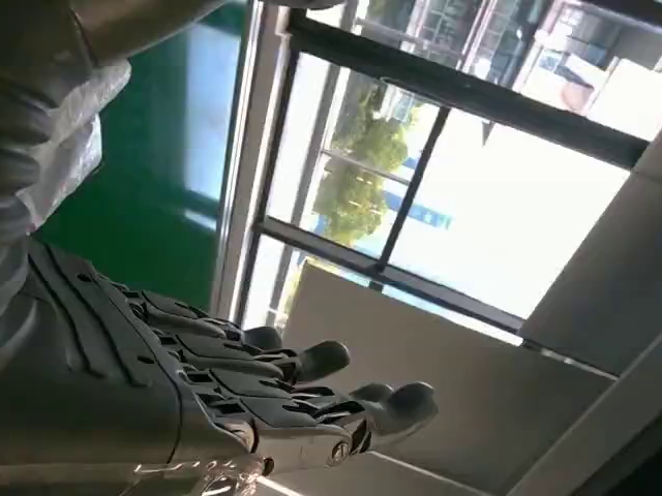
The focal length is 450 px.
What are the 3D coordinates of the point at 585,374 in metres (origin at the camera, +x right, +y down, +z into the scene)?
(1.891, 0.940, 3.281)

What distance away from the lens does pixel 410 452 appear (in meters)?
4.080

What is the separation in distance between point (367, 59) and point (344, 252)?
4.647 ft

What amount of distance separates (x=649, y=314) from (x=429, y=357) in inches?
60.80

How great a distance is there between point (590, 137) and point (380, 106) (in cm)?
133.2

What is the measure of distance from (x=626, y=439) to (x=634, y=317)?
3.271ft

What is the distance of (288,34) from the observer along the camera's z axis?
290.1 cm

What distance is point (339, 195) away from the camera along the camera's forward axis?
3435 mm

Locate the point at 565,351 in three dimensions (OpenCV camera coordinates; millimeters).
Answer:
(1725, 765, 3264)

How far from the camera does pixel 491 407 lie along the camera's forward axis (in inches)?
143.24

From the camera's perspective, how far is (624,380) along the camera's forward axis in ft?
10.104

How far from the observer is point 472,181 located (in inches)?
121.61

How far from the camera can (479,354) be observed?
3.468 meters

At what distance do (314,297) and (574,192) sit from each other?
2031 mm

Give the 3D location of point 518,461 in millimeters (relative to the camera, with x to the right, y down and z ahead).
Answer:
(1615, 1839, 3806)

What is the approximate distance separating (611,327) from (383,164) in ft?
6.433

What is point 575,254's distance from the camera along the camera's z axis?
2.946 meters

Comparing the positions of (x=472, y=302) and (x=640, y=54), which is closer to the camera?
(x=640, y=54)

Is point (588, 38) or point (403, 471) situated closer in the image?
point (588, 38)

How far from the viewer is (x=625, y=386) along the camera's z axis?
3.100 meters
